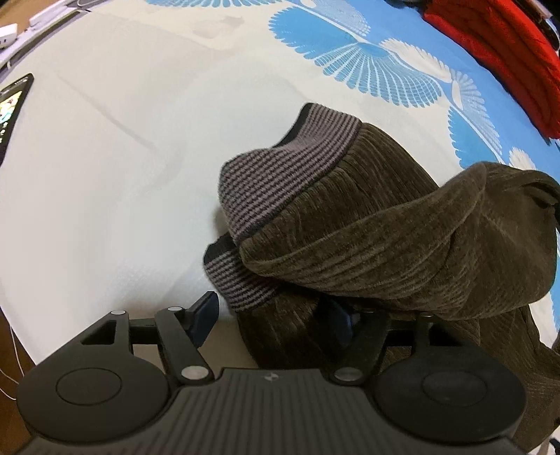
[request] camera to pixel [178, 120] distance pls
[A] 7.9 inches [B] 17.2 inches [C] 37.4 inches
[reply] A
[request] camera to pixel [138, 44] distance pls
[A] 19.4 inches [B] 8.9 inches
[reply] B
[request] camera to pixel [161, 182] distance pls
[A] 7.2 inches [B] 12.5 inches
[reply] A
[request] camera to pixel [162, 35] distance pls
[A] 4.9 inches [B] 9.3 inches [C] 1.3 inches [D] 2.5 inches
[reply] B
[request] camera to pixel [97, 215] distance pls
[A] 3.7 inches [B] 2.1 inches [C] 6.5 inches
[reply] C
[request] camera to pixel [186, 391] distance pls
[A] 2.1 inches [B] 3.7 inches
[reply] A
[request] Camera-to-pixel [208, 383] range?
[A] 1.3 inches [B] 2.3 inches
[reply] B
